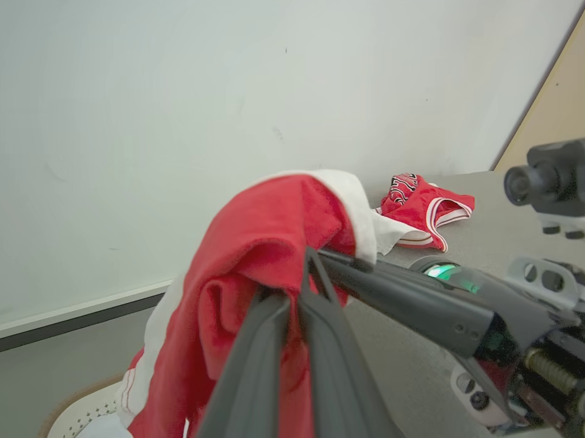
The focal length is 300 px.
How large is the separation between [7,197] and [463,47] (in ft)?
3.847

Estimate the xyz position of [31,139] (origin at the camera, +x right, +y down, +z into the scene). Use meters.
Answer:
(-0.387, -0.119, 0.433)

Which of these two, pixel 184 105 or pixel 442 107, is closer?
pixel 184 105

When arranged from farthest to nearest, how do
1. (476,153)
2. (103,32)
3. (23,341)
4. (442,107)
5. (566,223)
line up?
(476,153)
(442,107)
(23,341)
(103,32)
(566,223)

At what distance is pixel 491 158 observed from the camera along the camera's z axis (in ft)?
5.096

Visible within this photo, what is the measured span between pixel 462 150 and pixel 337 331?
4.776 ft

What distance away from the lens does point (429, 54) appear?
0.853 metres

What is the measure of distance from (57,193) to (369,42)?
27.96 inches

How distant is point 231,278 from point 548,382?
119 millimetres

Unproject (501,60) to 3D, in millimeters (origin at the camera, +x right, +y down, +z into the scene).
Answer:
(745, -569, 1088)

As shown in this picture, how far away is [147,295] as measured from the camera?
2.292ft

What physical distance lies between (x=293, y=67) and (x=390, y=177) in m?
0.584

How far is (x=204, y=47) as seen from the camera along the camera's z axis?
51.4 cm

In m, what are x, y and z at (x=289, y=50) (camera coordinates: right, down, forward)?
(-0.006, -0.333, 0.607)

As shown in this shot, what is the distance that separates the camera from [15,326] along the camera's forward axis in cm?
54.3

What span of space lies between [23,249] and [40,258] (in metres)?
0.032

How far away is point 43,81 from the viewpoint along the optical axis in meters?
0.409

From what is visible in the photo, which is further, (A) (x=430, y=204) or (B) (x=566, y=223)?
(A) (x=430, y=204)

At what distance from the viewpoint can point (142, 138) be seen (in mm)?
529

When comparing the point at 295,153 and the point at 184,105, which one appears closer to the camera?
the point at 184,105

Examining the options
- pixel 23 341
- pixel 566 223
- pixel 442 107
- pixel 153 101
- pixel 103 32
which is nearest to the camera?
pixel 566 223

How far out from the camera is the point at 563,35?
4.209 ft

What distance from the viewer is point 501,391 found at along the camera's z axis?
0.118m
